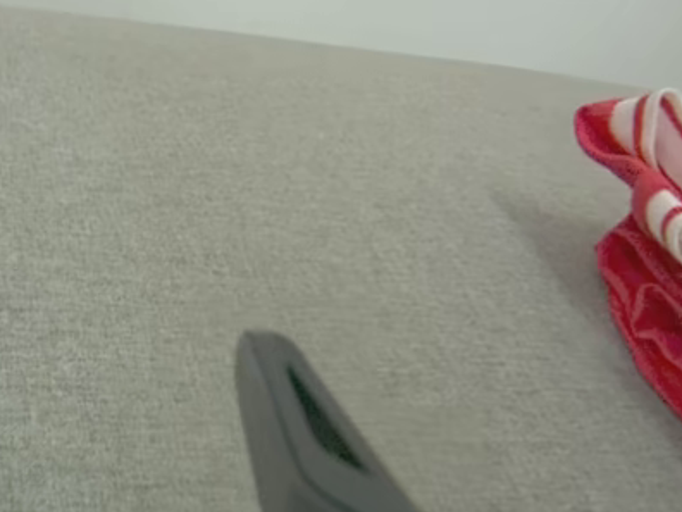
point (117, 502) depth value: 7.3 inches
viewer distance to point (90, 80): 13.4 inches
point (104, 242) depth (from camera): 9.9 inches
